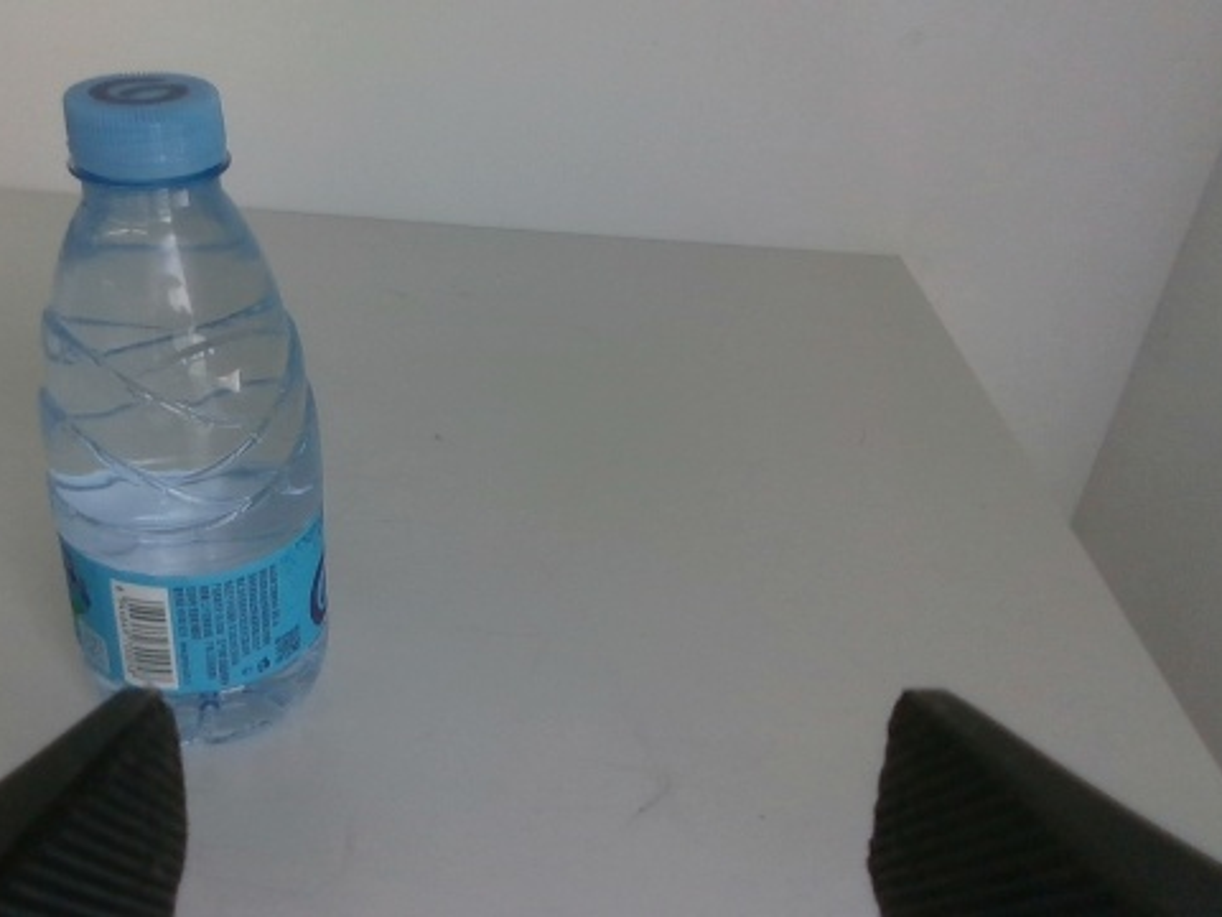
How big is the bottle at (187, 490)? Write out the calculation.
Physical span ≈ 16.2 cm
Endpoints: (137, 75), (217, 740)
Apparent span = √((217 - 137)² + (740 - 75)²) = 670 px
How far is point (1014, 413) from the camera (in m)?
0.666
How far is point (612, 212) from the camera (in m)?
0.612
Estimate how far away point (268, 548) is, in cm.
27.7
